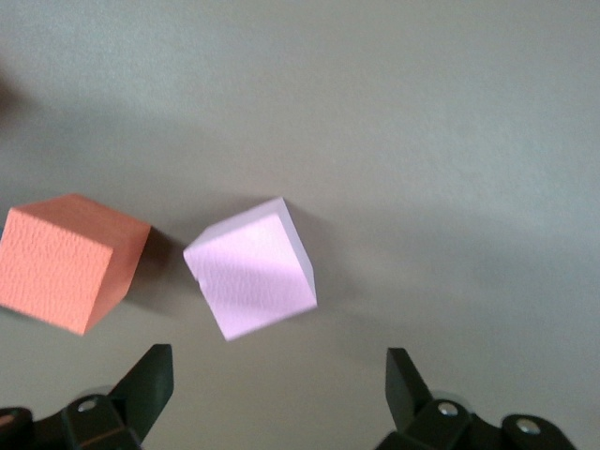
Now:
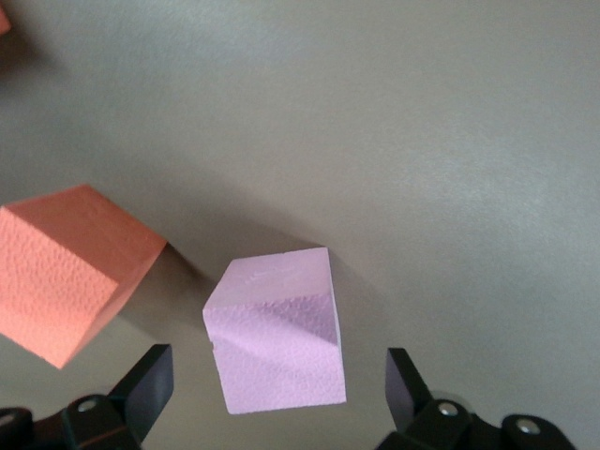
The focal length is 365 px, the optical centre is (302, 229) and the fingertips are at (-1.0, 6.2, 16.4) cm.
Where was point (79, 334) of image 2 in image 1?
[91, 300]
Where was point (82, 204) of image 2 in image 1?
[74, 205]
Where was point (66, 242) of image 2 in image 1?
[65, 225]
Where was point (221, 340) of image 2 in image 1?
[203, 272]
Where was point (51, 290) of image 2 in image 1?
[61, 268]
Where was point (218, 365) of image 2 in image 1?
[208, 298]
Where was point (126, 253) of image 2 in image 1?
[117, 232]
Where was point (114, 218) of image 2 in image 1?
[103, 212]
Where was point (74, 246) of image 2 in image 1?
[73, 227]
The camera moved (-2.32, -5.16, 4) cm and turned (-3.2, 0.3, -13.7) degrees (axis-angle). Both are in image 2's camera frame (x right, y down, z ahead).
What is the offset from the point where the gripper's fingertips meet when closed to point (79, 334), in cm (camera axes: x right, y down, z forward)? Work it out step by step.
Same point in image 1: (91, 300)
Lens distortion: small
With the camera's turn undone = (91, 300) rotated by (3.2, -0.3, 13.7) degrees = (81, 228)
Parallax in y = 228 - 334 = -106 px
Pixels from centre = 228 - 229 = -1 px
Depth = (focal length * move down - pixels from centre * move ahead) / parallax = (365 * (-5.16) - (-1) * 4) / (-106) = (-1883.4 - (-4)) / (-106) = -1879.4 / (-106) = 17.7 cm
Right of the camera ~ -11.0 cm
Down from the camera ~ 5.2 cm
From the fingertips = (right, down, depth) - fingertips = (-11.0, 5.2, 17.7) - (-1.0, 6.2, 16.4) = (-10.0, -1.0, 1.3) cm
Between the fingers? no
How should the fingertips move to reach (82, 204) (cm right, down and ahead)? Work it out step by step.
Same point in image 1: (74, 205)
Lens distortion: small
With the camera's turn undone = (74, 205) rotated by (3.2, -0.3, 13.7) degrees = (84, 130)
Parallax in y = 130 - 204 = -74 px
Pixels from centre = 130 - 229 = -99 px
Depth = (focal length * move down - pixels from centre * move ahead) / parallax = (365 * (-5.16) - (-99) * 4) / (-74) = (-1883.4 - (-396)) / (-74) = -1487.4 / (-74) = 20.1 cm
Right of the camera ~ -12.4 cm
Down from the camera ~ -1.3 cm
From the fingertips = (right, down, depth) - fingertips = (-12.4, -1.3, 20.1) - (-1.0, 6.2, 16.4) = (-11.4, -7.5, 3.7) cm
Between the fingers? no
